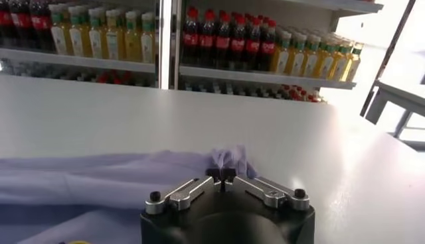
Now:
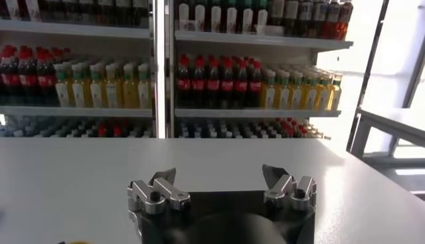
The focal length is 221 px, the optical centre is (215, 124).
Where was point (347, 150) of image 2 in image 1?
hidden
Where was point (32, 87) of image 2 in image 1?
[25, 29]
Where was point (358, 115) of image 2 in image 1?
[376, 88]
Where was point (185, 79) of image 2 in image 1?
[193, 34]
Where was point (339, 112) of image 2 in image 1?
[354, 84]
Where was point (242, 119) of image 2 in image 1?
[250, 84]
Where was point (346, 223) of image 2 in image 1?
[365, 191]
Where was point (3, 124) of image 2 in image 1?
[0, 69]
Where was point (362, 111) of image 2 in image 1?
[381, 83]
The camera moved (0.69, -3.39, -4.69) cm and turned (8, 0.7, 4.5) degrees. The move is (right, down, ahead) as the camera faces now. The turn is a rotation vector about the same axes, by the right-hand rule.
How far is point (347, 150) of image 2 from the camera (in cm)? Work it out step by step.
In image 1: hidden, so can't triangulate
Estimated depth ≈ 113.5 cm
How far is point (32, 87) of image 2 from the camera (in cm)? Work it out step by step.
In image 1: (25, 29)
Lens distortion: small
Corrected for the turn = (25, 29) rotated by (-8, -0.7, -4.5) degrees = (23, 77)
Parallax in y = 77 - 87 = -10 px
Pixels from centre = 77 - 124 = -47 px
Depth = (focal length · move down - pixels from centre · move ahead) / parallax = (221 · (-3.39) - (-47) · (-4.69)) / (-10) = (-749.19 - 220.43) / (-10) = -969.62 / (-10) = 97.0 cm
